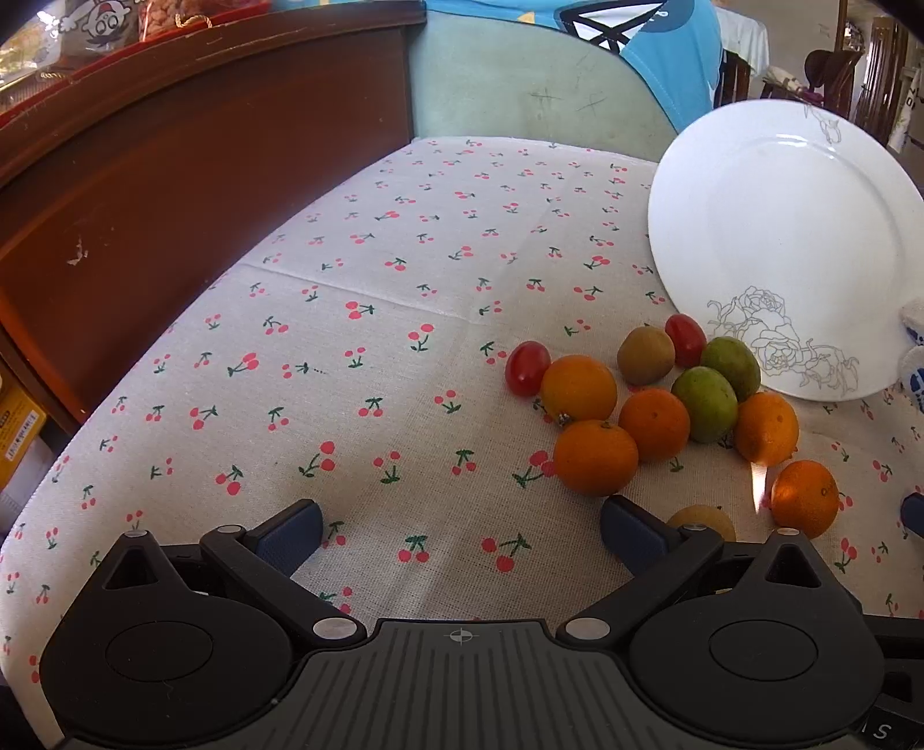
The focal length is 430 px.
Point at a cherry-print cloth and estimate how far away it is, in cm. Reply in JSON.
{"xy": [338, 371], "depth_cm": 19.8}
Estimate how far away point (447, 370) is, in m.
0.198
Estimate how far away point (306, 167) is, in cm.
30.3
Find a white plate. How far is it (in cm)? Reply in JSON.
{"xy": [787, 225], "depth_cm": 18.2}
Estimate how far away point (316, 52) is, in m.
0.247
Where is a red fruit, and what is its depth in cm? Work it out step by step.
Location: (527, 363)
Opposite edges: (514, 394), (536, 342)
Span in the image = sqrt((536 - 514)**2 + (394 - 342)**2) = 56 px
Real span ~ 2.5 cm
Depth = focal length * real span / span in the image = 430 * 2.5 / 56 = 19.2 cm
